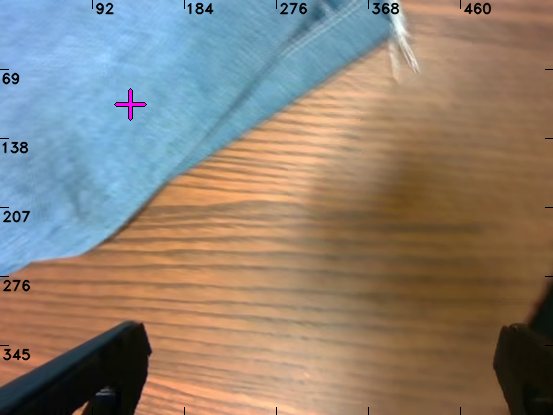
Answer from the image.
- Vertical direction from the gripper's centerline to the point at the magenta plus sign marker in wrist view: Up
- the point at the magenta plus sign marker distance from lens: 19.8 centimetres
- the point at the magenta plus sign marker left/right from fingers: 10.3 centimetres to the left
